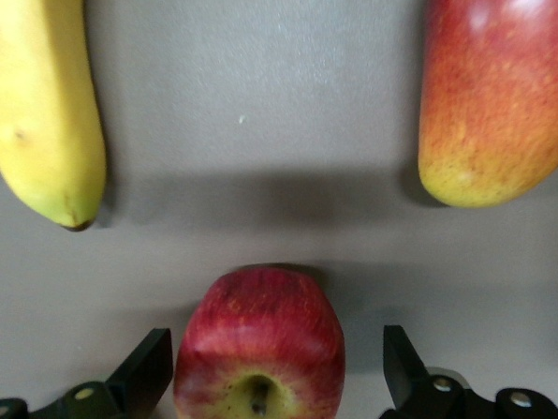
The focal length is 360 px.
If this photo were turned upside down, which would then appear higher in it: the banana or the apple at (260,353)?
the apple

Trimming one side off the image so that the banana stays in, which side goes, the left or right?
right

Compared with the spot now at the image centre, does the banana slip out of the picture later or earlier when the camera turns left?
later

